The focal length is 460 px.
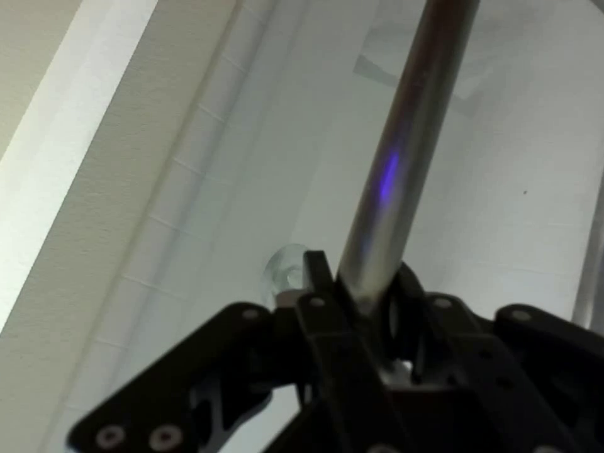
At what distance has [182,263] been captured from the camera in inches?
32.24

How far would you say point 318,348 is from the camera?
3.94 inches

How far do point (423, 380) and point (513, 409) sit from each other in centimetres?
4.9

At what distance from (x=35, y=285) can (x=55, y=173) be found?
0.204 meters

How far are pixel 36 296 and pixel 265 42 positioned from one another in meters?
0.595

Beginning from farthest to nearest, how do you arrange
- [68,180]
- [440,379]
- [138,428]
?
[68,180] > [440,379] > [138,428]

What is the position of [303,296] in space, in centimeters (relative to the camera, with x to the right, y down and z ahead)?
(0.0, 2.0, 13.1)

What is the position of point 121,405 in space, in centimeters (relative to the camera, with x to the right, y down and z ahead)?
(-3.5, 3.5, 8.7)

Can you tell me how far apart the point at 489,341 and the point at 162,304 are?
760 millimetres

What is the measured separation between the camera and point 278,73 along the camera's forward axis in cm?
89.4

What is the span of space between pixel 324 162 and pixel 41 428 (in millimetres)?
693

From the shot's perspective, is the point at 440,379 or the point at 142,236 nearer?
the point at 440,379

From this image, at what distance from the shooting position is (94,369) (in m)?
0.732

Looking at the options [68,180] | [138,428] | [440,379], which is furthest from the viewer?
[68,180]

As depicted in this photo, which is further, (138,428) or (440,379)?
(440,379)

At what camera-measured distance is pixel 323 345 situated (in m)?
0.101

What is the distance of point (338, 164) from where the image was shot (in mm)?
972

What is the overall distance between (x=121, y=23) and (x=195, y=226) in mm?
402

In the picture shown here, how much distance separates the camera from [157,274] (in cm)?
79.1

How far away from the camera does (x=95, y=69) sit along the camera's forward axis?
2.752 feet

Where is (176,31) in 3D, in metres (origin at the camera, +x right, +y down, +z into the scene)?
(-0.214, -0.332, 0.774)

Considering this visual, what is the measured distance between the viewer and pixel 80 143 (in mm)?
738
